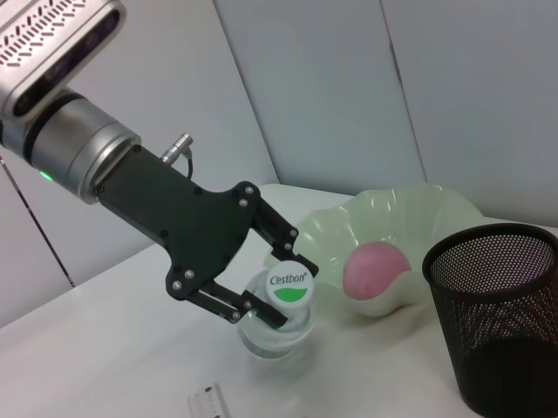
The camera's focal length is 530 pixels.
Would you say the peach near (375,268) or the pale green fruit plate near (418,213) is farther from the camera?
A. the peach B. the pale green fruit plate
B

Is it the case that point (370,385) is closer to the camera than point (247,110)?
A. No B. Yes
B

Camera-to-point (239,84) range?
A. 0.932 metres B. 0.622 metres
A

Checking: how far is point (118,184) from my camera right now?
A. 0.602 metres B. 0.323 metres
B

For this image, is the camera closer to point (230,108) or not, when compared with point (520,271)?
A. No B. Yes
A

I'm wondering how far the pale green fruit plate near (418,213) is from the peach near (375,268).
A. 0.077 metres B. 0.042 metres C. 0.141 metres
C

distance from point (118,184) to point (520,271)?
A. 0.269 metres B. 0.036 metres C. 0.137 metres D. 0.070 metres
A

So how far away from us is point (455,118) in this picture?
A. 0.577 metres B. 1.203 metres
A

